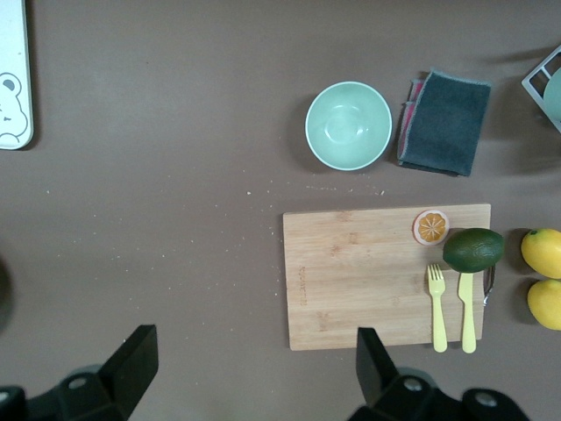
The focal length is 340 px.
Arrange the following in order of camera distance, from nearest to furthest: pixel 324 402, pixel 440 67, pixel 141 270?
pixel 440 67 → pixel 141 270 → pixel 324 402

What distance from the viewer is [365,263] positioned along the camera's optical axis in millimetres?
544

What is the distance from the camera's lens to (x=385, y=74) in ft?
1.653

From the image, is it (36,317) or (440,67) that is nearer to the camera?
(440,67)

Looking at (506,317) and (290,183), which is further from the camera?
(506,317)

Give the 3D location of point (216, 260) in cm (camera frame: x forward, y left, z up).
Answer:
(55.8, 11.0, -8.1)

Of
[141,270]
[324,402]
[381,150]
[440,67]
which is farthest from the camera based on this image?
[324,402]

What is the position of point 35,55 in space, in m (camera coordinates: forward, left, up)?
(0.502, 0.369, 0.233)

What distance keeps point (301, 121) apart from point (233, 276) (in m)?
0.272

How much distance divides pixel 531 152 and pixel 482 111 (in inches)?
4.34

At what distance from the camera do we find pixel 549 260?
501 millimetres

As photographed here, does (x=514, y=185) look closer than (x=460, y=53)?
No

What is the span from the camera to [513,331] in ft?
1.894

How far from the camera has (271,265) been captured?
1.833 feet

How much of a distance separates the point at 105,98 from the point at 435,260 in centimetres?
57.2

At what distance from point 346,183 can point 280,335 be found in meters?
0.281

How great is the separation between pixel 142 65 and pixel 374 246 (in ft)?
1.476

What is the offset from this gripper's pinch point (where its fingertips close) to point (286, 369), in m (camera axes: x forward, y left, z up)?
(0.430, -0.017, -0.217)

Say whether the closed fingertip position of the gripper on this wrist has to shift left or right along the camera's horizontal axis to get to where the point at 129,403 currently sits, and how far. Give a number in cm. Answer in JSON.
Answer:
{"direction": "left", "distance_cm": 4.5}

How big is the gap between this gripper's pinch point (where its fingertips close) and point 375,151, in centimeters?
37.6

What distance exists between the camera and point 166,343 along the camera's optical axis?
587 millimetres

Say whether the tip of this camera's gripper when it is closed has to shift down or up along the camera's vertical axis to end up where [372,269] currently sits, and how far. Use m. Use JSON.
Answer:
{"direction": "down", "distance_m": 0.033}

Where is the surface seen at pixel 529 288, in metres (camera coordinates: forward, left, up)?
(0.562, -0.413, -0.128)

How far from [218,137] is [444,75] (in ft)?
1.133

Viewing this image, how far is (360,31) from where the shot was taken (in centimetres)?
49.4

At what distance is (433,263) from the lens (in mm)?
543

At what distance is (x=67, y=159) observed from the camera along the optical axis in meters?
0.529
